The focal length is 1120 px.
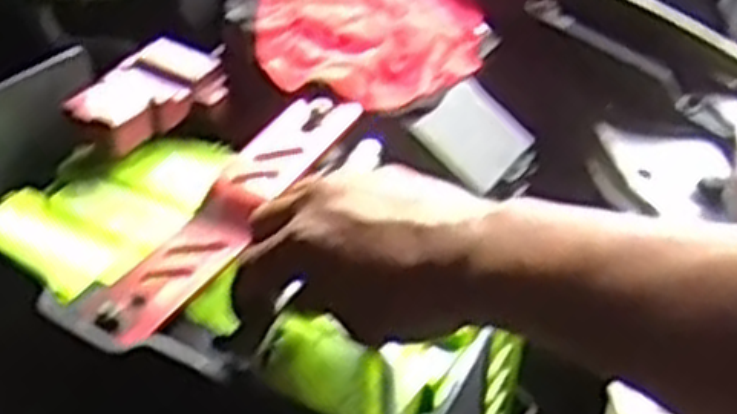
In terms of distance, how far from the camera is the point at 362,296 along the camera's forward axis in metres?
0.52

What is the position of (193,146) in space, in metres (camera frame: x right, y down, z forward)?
(-0.112, -0.039, 0.715)

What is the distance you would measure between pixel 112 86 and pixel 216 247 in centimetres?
17.2

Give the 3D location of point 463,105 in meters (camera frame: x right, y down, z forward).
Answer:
(0.062, -0.067, 0.735)

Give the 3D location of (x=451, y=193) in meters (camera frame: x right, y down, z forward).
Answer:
(0.039, -0.006, 0.536)

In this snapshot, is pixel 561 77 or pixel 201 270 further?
pixel 561 77

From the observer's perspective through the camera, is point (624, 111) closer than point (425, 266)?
No

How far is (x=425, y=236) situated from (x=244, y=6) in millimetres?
313

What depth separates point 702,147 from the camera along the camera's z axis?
2.365ft

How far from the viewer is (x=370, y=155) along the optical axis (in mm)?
678

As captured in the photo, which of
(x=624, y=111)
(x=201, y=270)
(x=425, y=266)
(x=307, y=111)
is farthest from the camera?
(x=624, y=111)

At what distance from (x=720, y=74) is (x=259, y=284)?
1.280 ft

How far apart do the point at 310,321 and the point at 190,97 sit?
0.20 meters

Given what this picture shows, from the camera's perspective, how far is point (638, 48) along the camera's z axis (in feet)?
2.51

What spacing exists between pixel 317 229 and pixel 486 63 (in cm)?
30.1

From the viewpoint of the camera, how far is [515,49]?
30.70 inches

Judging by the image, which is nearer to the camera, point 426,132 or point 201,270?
point 201,270

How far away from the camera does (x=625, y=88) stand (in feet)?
2.50

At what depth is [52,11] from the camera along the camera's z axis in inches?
34.32

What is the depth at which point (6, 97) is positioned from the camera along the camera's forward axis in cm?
69.7

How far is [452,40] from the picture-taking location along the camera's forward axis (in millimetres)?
769

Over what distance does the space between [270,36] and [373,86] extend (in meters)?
0.08

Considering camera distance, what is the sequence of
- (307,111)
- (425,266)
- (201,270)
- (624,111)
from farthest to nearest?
(624,111), (307,111), (201,270), (425,266)
